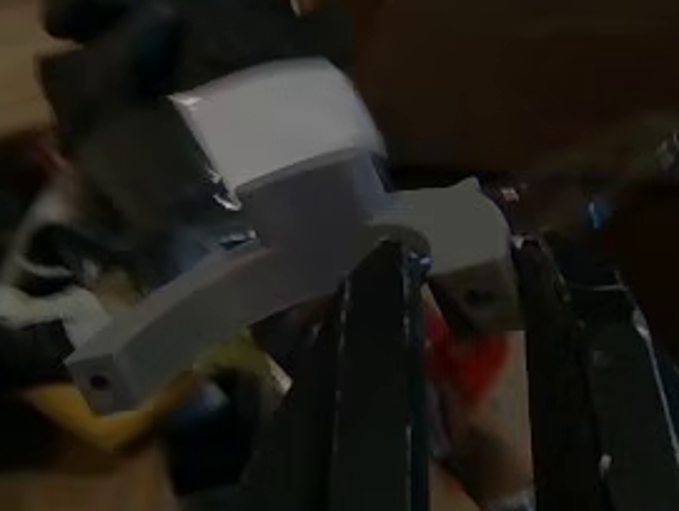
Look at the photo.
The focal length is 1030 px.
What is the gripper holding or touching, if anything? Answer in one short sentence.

The gripper is holding a pale grey, curved bracket-like part.

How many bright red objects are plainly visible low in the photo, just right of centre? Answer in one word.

One

Using depth, how far is the point at (164,1) from the spot at (269,184)? Use a full sentence.

The distance separating the point at (164,1) and the spot at (269,184) is roughly 0.106 m.

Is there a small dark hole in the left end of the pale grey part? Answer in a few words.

Yes, there is.

